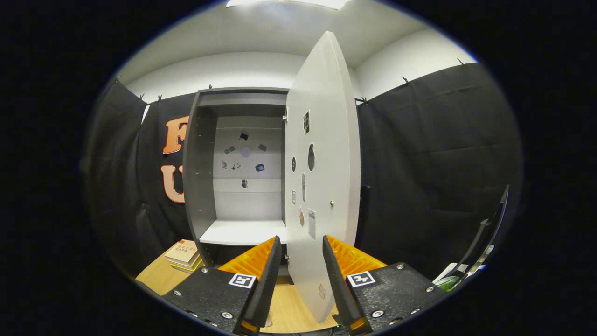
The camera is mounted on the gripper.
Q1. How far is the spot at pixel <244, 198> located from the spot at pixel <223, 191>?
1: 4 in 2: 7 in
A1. 1

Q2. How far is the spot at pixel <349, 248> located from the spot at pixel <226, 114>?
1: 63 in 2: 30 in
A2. 2

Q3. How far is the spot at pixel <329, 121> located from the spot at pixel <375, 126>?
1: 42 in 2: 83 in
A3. 1

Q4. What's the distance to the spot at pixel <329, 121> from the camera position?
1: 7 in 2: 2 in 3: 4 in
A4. 1

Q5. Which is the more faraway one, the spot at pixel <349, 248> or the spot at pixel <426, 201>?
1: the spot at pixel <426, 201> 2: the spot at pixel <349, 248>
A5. 1

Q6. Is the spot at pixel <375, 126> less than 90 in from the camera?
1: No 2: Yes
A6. 2

